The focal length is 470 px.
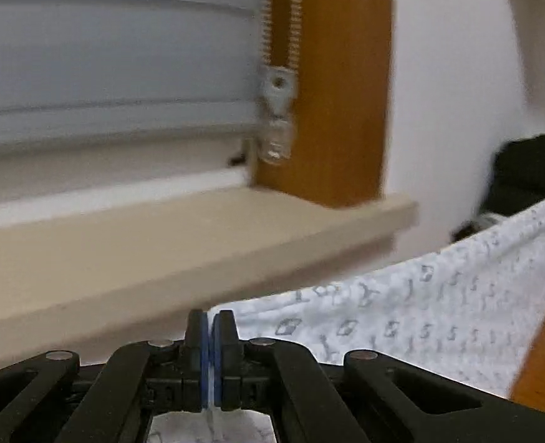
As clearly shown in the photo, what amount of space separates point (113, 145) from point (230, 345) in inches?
11.42

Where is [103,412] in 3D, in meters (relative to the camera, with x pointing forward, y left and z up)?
(0.067, 0.027, -0.031)

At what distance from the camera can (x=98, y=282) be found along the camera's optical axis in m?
0.254

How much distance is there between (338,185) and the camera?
1.369 feet

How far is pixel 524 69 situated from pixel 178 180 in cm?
71.2

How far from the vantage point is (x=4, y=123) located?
0.269 meters

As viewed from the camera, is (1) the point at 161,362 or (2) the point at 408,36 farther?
(2) the point at 408,36

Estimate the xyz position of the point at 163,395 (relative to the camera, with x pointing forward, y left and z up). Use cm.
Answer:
(9.0, 2.2, -3.6)

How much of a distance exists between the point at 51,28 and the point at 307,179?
259 millimetres

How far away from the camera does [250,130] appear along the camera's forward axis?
425 millimetres

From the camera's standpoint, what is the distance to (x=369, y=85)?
1.317ft

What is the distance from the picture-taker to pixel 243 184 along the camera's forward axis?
474mm

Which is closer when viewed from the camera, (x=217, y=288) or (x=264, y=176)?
(x=217, y=288)

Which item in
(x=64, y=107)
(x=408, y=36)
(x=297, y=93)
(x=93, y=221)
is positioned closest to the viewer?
(x=64, y=107)

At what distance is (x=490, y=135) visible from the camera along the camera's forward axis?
69.3 centimetres

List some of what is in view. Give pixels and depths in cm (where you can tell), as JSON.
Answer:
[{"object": "beige sill", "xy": [77, 275], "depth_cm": 25.8}, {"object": "white patterned garment", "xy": [451, 306]}]

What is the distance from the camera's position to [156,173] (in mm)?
402

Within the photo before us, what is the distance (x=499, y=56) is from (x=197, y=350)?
0.751 meters
